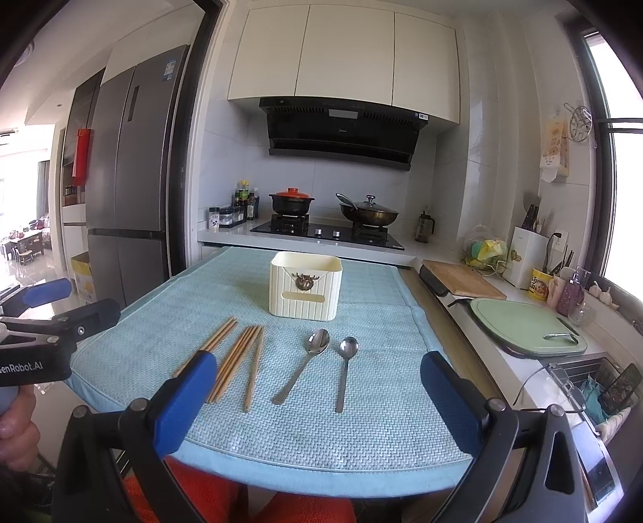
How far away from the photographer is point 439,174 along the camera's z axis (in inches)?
52.04

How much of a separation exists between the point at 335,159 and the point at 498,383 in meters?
1.433

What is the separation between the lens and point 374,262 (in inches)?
42.10

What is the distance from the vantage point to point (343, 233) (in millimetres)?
1312

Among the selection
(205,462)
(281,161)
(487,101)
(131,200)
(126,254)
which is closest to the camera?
(205,462)

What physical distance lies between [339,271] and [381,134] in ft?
3.649

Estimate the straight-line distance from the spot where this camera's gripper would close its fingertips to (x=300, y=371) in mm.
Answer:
308

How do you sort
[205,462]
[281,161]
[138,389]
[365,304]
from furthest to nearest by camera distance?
[281,161], [365,304], [138,389], [205,462]

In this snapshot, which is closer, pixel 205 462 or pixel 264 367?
pixel 205 462

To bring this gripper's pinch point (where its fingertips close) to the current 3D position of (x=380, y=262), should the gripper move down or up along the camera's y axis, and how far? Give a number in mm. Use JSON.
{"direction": "up", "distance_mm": 109}

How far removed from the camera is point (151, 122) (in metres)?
0.869

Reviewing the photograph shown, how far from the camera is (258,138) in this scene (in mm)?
1452

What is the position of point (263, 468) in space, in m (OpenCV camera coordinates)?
(-0.067, 0.233, 0.234)

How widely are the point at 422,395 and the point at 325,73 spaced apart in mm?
1400

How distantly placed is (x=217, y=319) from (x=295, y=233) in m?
0.743

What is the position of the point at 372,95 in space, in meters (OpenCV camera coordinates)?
(0.280, -0.927, 0.979)

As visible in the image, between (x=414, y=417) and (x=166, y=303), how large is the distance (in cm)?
61.9

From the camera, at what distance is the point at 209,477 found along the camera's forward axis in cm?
21.2

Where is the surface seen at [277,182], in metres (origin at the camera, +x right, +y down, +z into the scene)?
(-0.270, -0.640, 1.547)

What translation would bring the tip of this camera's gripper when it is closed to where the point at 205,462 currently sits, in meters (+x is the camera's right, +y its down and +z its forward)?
(-0.142, 0.195, 0.095)

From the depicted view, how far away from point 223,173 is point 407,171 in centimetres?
114.9

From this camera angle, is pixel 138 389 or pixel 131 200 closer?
pixel 138 389

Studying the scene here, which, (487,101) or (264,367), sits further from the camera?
(487,101)

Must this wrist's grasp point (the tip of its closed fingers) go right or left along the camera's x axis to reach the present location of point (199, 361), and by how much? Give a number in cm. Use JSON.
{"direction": "left", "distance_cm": 5.4}

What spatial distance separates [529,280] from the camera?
0.765m

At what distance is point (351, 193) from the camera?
1534mm

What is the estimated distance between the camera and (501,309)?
0.542 m
